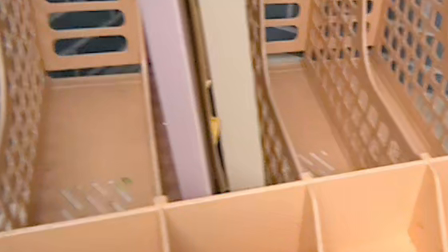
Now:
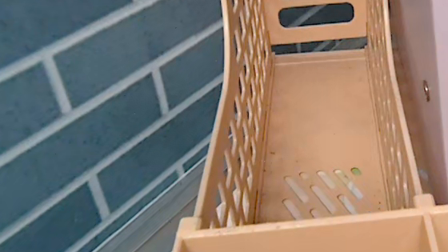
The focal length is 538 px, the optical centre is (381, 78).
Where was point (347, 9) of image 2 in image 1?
[120, 40]
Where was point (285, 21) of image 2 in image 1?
[60, 50]
